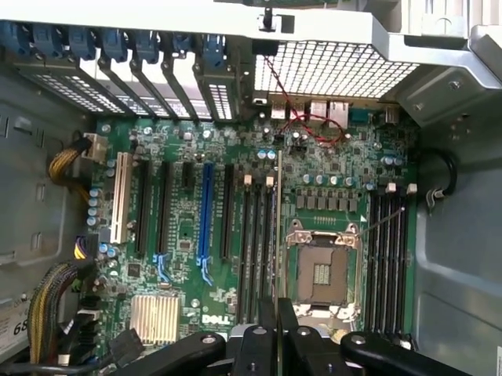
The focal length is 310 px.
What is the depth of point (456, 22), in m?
0.174
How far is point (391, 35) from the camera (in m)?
0.173
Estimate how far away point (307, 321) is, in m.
0.292
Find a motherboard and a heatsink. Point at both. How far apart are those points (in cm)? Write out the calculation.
Motherboard: at (213, 218), depth ≈ 30.3 cm
Heatsink: at (154, 312), depth ≈ 29.1 cm
Gap across the image ≈ 10.4 cm
Depth gap = 30.3 − 29.1 = 1.2 cm
Straight-line distance = √(gap across the image² + depth gap²) = √(10.4² + 1.2²) = 10.5 cm
